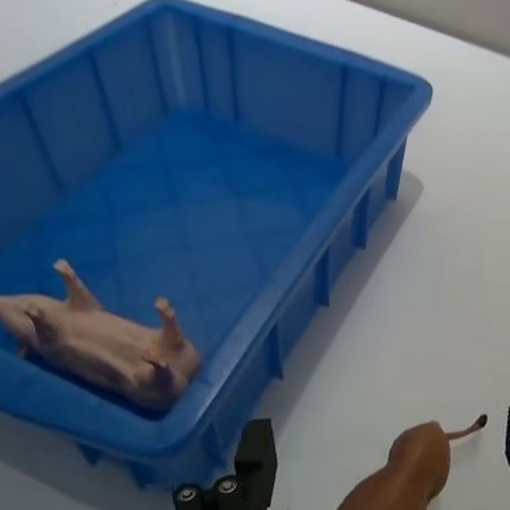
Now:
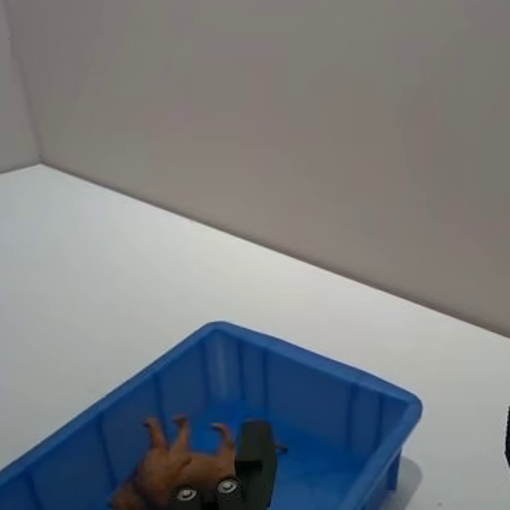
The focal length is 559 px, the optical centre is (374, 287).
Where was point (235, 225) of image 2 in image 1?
out of view
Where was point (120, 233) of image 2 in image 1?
out of view
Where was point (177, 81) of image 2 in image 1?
out of view
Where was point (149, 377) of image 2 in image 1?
[80, 50]
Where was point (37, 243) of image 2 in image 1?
out of view
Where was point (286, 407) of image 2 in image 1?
[259, 110]
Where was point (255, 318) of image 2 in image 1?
hidden
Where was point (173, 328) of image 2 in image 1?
hidden
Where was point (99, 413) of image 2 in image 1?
[18, 84]
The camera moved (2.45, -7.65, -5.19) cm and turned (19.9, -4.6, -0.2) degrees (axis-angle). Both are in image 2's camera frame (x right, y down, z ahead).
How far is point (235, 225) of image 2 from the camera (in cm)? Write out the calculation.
Same point in image 1: out of view, so can't triangulate
Depth ≈ 70.6 cm
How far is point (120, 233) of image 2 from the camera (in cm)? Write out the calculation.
Same point in image 1: out of view, so can't triangulate
Depth ≈ 69.0 cm
